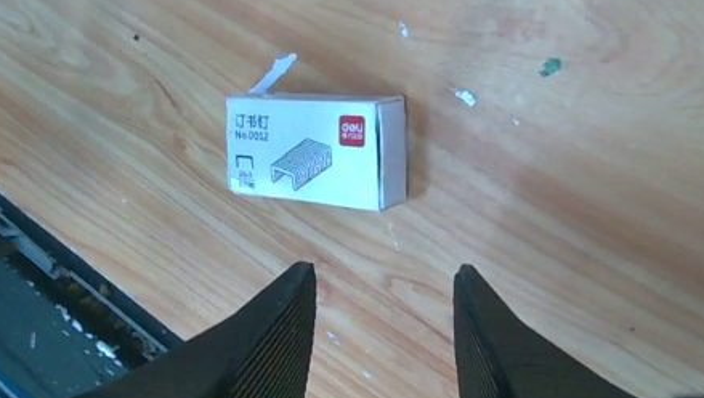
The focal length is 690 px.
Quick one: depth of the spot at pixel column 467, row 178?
192 mm
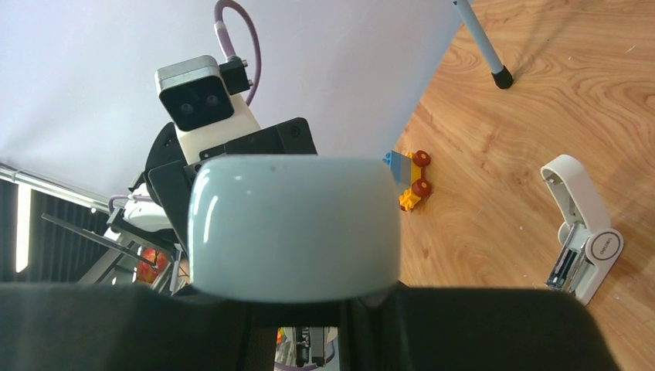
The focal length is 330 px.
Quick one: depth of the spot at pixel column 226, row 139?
241 mm
